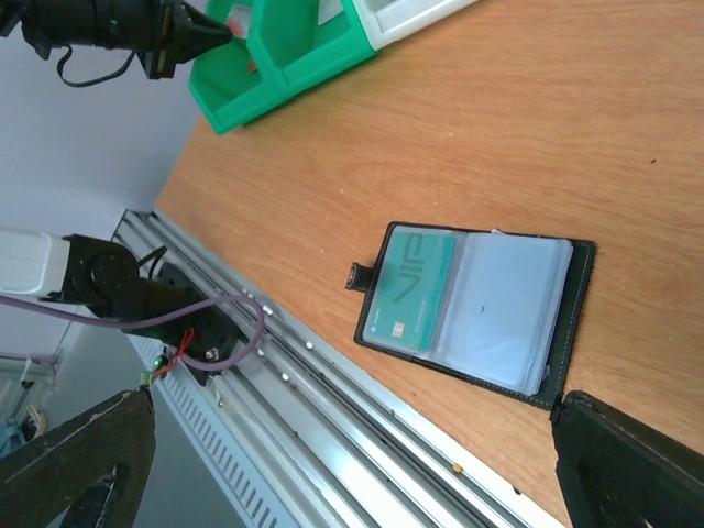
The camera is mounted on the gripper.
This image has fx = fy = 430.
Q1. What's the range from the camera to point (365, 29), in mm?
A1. around 392 mm

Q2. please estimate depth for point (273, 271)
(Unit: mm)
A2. around 441 mm

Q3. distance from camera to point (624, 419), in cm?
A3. around 7.4 cm

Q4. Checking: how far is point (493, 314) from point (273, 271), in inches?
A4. around 9.4 in

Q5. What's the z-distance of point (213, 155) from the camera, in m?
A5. around 0.594 m

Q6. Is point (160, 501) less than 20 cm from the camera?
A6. no

